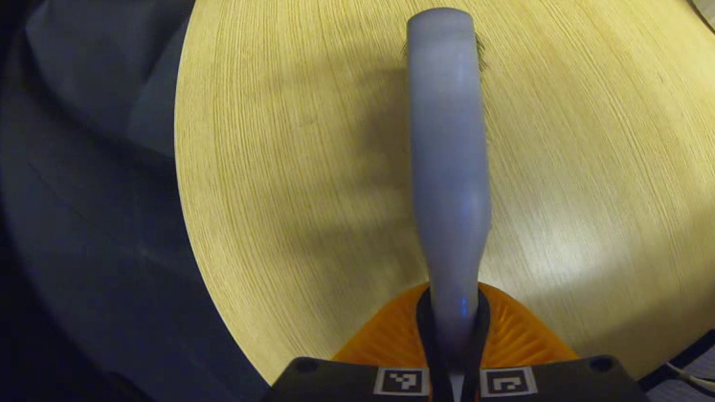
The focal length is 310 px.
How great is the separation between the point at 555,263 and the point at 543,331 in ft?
0.292

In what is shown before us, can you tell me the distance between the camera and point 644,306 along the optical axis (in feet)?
0.447

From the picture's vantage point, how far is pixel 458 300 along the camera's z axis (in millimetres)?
105

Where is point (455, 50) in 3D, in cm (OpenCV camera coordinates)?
(3.2, -6.1, 9.2)

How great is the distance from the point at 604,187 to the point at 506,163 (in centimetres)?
7.1

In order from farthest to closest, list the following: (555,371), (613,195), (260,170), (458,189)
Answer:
(260,170), (613,195), (458,189), (555,371)

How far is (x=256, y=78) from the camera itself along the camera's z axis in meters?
0.214

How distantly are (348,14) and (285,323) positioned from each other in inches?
10.26

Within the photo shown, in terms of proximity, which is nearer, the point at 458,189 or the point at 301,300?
the point at 458,189

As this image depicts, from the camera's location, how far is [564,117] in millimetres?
157

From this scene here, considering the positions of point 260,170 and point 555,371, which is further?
point 260,170

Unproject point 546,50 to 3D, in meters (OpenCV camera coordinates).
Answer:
(0.127, -0.120, 0.159)

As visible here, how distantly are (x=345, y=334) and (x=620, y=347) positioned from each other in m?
0.198

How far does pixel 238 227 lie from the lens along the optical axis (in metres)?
0.212

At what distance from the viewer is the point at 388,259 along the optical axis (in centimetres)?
18.3

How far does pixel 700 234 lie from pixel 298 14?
0.388 meters

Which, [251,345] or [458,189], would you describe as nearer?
[458,189]

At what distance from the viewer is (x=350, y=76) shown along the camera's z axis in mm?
194

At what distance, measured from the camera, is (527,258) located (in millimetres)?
161

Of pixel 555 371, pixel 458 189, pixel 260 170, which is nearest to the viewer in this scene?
pixel 555 371

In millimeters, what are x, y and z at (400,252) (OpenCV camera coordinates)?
(24, 35, 181)

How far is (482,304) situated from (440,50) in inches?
4.49

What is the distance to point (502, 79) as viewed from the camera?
16.8 cm
